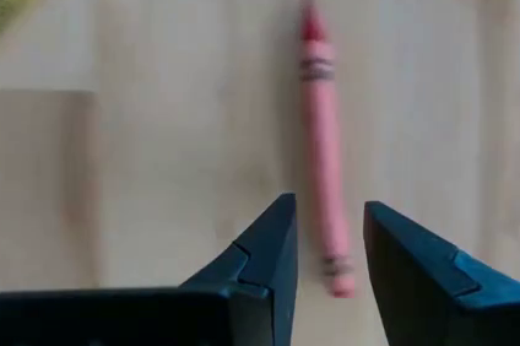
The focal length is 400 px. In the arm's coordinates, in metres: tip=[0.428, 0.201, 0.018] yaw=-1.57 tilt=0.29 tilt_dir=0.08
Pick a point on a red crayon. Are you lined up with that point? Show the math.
Red crayon: at (324, 146)
Going straight down, the gripper lands at: (337, 199)
Error right in the image ≈ -0.004 m
Error up in the image ≈ 0.017 m
Image right, in the arm's axes = (cos(yaw), sin(yaw)) = (cos(-1.57), sin(-1.57)) = (0.001, -1.000)
Image up, in the arm's axes = (-sin(yaw), cos(yaw)) = (1.000, 0.001)
Move = error right · image right + error up · image up = -0.004 · (0.001, -1.000) + 0.017 · (1.000, 0.001) = (0.017, 0.004) m
Goal = tip + move = (0.428, 0.201) + (0.017, 0.004) = (0.445, 0.205) m
Distance to move = √(0.017² + 0.004²) = 0.017 m
Lined up (within 0.02 m)? 0.017 < 0.02, so yes
